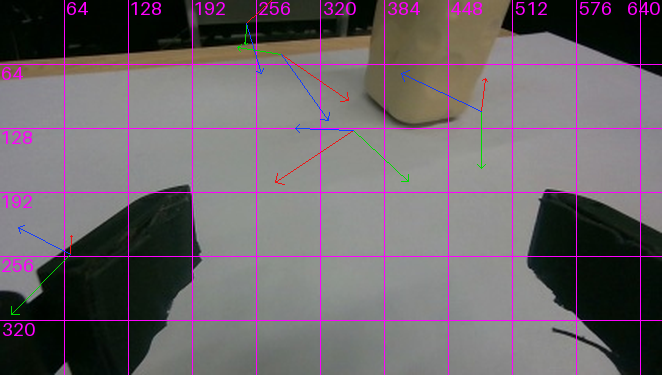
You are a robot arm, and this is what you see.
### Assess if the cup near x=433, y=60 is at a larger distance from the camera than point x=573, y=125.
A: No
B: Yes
A

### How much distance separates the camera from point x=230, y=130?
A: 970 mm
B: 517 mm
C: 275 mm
C

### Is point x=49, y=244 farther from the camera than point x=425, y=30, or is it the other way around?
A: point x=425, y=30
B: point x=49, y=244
A

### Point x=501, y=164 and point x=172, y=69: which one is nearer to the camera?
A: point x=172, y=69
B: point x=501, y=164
B

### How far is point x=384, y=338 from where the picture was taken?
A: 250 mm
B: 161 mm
B

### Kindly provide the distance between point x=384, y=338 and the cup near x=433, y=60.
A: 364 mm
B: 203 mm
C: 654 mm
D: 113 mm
B

